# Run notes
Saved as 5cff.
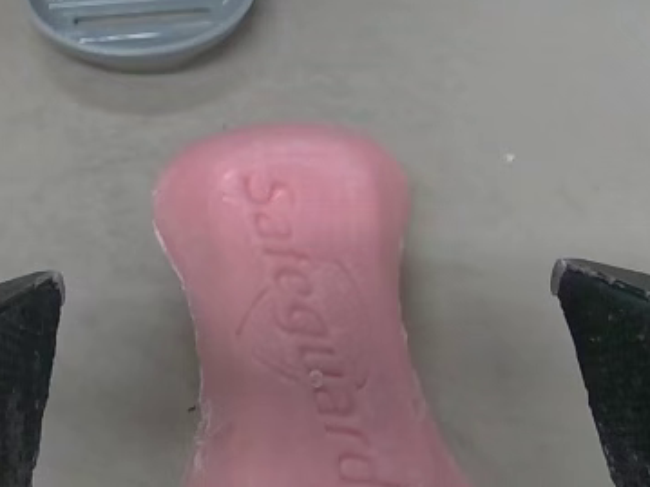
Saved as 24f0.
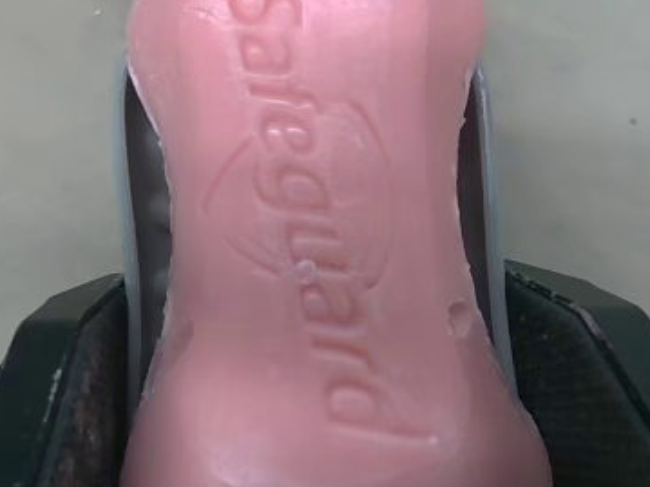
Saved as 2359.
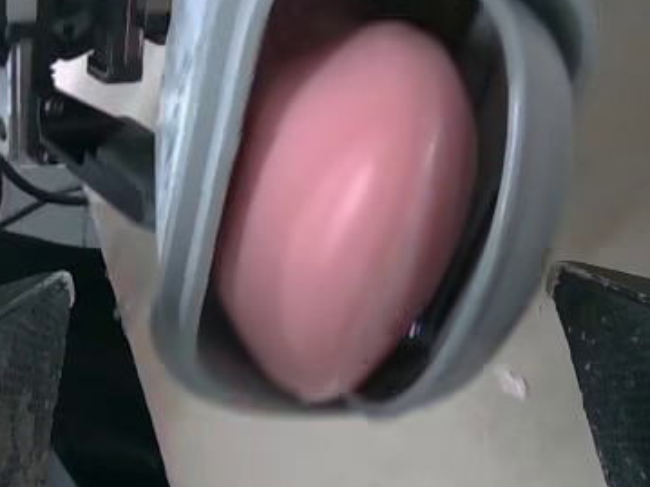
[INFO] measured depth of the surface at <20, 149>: 6.6 inches
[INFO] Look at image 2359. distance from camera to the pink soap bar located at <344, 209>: 2.8 inches
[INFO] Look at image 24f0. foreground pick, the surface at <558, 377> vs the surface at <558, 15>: the surface at <558, 377>
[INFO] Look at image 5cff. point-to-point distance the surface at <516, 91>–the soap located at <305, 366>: 4.0 inches
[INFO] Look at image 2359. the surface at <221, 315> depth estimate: 3.5 inches
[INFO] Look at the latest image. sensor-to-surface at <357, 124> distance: 2.8 inches
